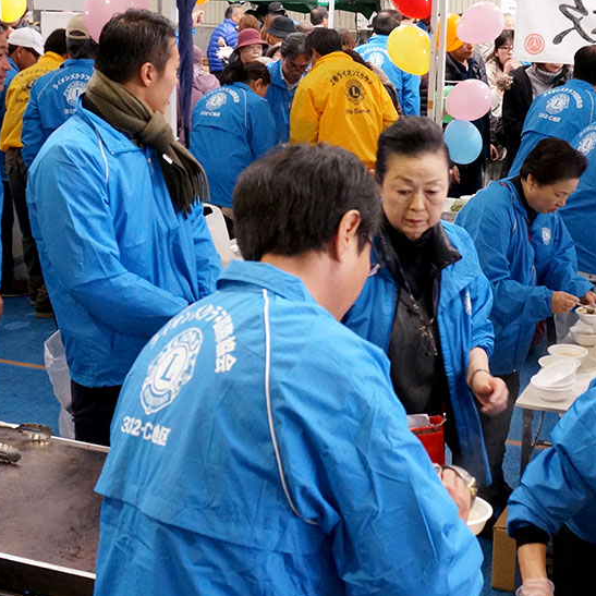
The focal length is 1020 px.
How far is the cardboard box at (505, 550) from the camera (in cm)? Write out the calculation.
Endpoints: (506, 509), (506, 592)
True size ≈ 30.4 cm
Size in pixels = 592 − 509 = 83 px
Depth = focal length × true size / size in pixels = 1020 × 30.4 / 83 = 373.6 cm
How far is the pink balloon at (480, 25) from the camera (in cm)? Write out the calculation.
Endpoints: (457, 26), (503, 26)
True size ≈ 31.7 cm
Size in pixels = 503 − 457 = 46 px
Depth = focal length × true size / size in pixels = 1020 × 31.7 / 46 = 702.9 cm
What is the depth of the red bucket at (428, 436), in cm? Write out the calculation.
Endpoints: (437, 415), (437, 465)
True size ≈ 12.7 cm
Size in pixels = 465 − 415 = 50 px
Depth = focal length × true size / size in pixels = 1020 × 12.7 / 50 = 259.1 cm
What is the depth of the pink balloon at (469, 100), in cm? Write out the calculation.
Endpoints: (445, 100), (493, 100)
True size ≈ 29.7 cm
Size in pixels = 493 − 445 = 48 px
Depth = focal length × true size / size in pixels = 1020 × 29.7 / 48 = 631.1 cm
